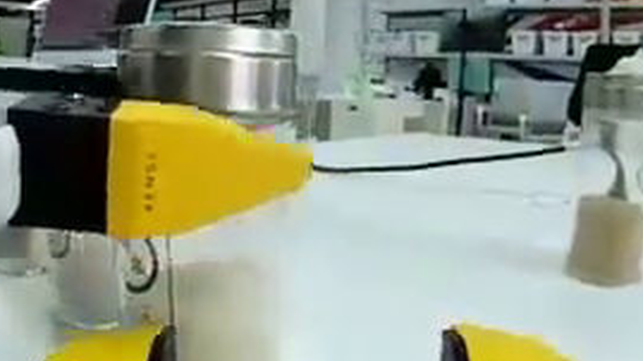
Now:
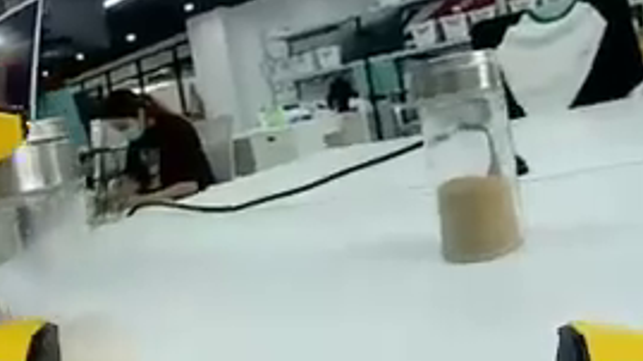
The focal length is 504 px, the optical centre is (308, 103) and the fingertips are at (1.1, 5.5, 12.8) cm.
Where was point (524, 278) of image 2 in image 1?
out of view
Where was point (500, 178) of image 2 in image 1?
[636, 207]
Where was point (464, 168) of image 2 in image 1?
[593, 187]
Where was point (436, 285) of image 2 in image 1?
[562, 301]
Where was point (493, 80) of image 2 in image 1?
out of view
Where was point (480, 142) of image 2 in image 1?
[606, 164]
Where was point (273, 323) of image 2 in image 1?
[406, 305]
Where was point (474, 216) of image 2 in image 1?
[607, 239]
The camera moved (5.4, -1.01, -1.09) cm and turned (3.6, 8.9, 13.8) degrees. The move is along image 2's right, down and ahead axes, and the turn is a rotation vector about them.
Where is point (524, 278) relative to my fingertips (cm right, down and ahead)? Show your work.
Same point in image 1: out of view, so can't triangulate
Estimated depth ≈ 23.6 cm
Right of the camera ≈ 11.4 cm
Down from the camera ≈ 9.2 cm
Offset = (right, down, depth) - fingertips = (11.4, 9.2, 23.6) - (1.1, 5.5, 12.8) = (10.3, 3.7, 10.8) cm
Would the fingertips close on that exact spot? no
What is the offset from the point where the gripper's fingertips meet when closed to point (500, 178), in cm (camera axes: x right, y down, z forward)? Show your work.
Same point in image 1: (636, 207)
Lens distortion: too large to triangulate
Estimated depth ≈ 27.7 cm
Right of the camera ≈ 11.3 cm
Down from the camera ≈ 4.4 cm
Offset = (right, down, depth) - fingertips = (11.3, 4.4, 27.7) - (1.1, 5.5, 12.8) = (10.2, -1.1, 14.9) cm
Would the fingertips close on that exact spot? no
